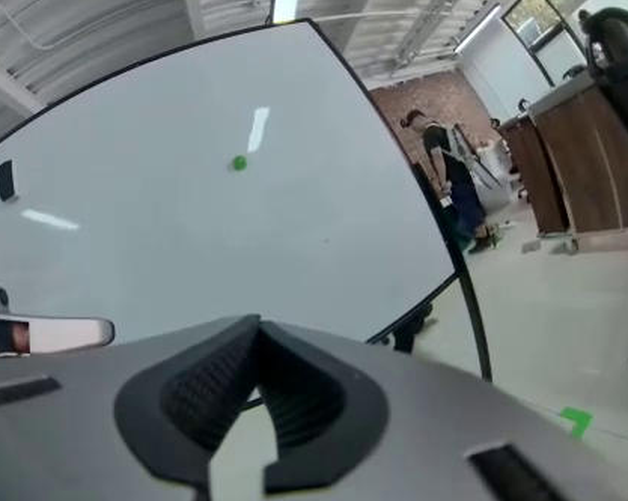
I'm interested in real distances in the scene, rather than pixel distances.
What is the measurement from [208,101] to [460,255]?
0.787 meters

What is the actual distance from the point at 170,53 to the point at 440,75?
5.379 meters

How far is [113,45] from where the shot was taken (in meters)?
0.817

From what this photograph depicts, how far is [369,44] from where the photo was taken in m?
2.490

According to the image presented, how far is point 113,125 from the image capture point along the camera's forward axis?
1.149ft

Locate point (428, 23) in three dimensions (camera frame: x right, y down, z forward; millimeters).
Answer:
(2001, -3219, 2354)

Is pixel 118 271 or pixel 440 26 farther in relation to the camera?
pixel 440 26

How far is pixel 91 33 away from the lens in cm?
60.9

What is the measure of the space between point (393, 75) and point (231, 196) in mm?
4311

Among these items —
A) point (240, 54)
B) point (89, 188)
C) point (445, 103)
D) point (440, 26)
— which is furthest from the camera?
point (445, 103)

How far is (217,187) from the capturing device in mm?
435

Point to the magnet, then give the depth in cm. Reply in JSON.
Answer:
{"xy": [237, 163], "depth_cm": 44.4}

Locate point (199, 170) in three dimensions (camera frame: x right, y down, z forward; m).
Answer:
(-0.242, -0.166, 0.422)

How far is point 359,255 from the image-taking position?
1.755 ft

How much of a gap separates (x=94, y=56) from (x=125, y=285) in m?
1.974

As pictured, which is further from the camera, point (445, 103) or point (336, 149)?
point (445, 103)

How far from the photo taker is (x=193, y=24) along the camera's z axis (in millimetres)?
958

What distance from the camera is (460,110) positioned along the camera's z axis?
3.744 meters
